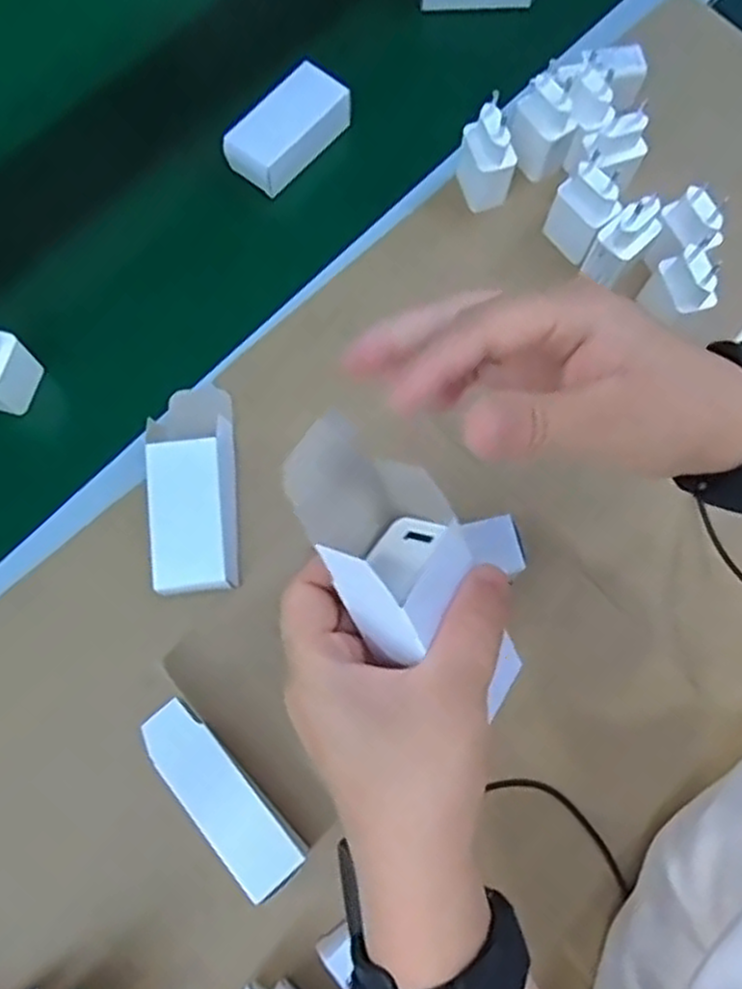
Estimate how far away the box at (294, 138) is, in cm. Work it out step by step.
Edge pixels: (239, 175), (338, 81)
Actual size ≈ 10.0 cm
Size in pixels = √((338 − 239)² + (175 − 81)²) = 137 px
Focal length ≈ 750 px
Depth = focal length × actual size / size in pixels = 750 × 10.0 / 137 = 54.7 cm
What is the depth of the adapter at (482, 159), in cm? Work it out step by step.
Edge pixels: (497, 91), (473, 213)
Actual size ≈ 8.5 cm
Size in pixels = √((497 − 473)² + (213 − 91)²) = 124 px
Depth = focal length × actual size / size in pixels = 750 × 8.5 / 124 = 51.4 cm
